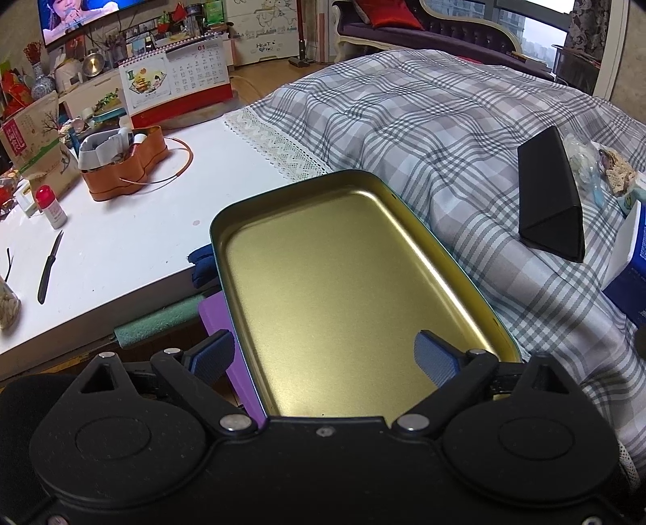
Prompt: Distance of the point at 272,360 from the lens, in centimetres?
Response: 23.9cm.

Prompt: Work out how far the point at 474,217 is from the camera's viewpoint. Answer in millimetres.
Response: 255mm.

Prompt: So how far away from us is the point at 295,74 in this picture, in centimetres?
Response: 184.6cm.

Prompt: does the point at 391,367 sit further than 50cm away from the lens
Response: No.

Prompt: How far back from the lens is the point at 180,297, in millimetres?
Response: 338mm.

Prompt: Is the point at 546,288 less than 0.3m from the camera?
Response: Yes.

